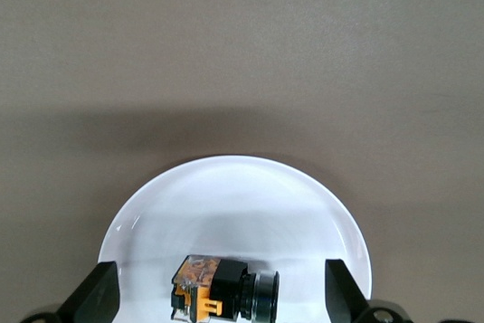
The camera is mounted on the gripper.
| the plate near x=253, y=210 fingertip range (centimeters) | 8 |
